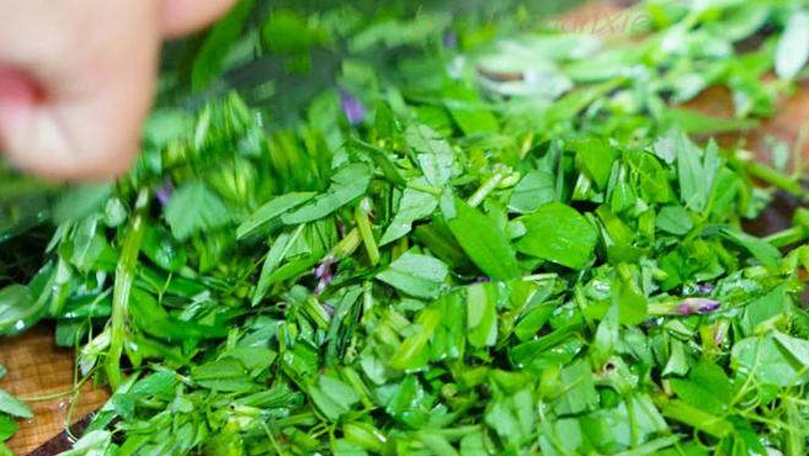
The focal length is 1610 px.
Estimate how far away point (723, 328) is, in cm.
29.5
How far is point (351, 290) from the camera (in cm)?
29.4
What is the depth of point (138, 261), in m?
0.304
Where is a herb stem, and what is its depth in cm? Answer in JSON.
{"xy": [126, 286], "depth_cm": 29.6}
